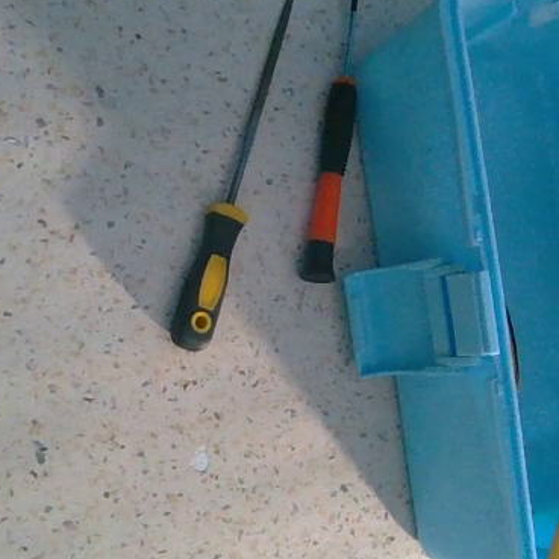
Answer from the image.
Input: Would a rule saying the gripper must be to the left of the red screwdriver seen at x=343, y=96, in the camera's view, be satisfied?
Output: yes
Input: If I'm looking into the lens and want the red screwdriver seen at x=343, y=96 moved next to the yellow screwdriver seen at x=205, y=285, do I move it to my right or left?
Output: right
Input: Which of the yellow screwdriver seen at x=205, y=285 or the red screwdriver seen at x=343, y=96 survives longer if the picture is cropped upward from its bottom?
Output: the red screwdriver
